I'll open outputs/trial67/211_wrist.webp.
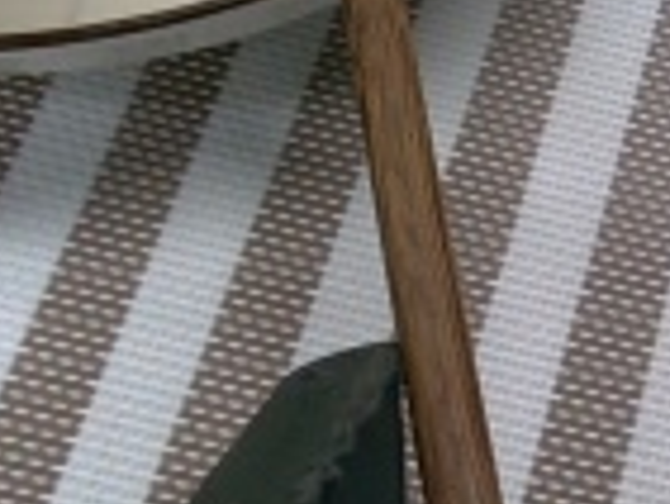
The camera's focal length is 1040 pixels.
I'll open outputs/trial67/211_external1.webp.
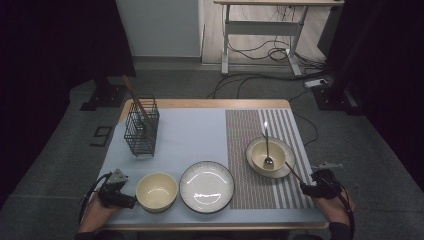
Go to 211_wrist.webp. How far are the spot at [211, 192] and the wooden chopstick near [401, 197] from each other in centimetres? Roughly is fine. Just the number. 6
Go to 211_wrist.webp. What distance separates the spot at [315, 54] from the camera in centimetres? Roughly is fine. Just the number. 16
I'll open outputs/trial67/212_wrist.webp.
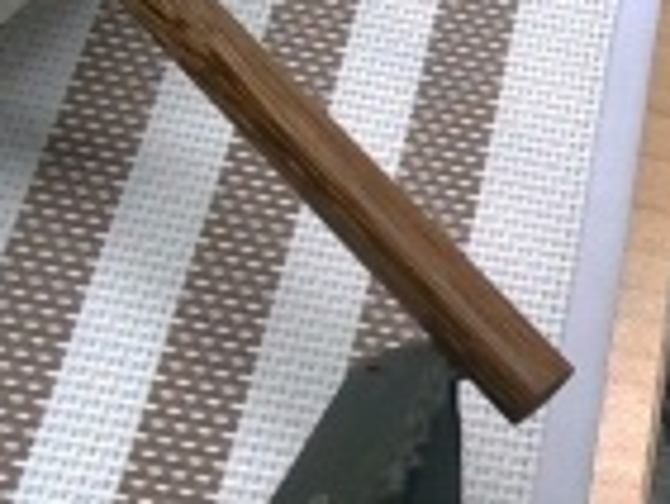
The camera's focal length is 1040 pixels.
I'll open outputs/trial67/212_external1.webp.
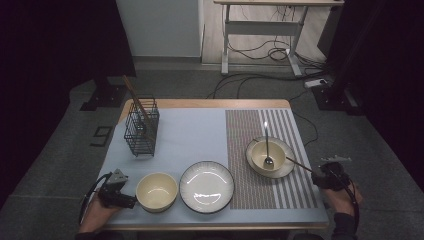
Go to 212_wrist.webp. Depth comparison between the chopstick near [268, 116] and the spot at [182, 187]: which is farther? spot at [182, 187]
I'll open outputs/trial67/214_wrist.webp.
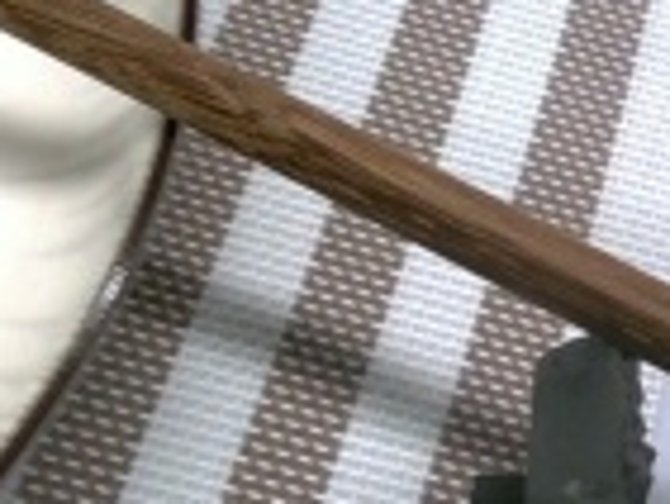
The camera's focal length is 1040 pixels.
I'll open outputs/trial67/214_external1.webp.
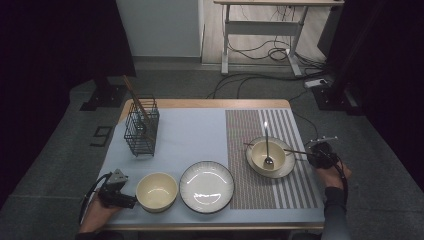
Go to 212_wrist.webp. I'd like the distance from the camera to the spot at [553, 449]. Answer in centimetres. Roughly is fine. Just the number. 13
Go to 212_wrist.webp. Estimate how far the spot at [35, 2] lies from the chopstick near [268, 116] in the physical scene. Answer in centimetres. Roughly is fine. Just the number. 8
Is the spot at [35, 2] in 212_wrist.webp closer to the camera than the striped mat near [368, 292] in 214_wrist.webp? No
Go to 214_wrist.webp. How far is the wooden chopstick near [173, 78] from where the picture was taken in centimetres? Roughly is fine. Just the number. 9
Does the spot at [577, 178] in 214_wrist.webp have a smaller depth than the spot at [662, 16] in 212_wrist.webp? Yes
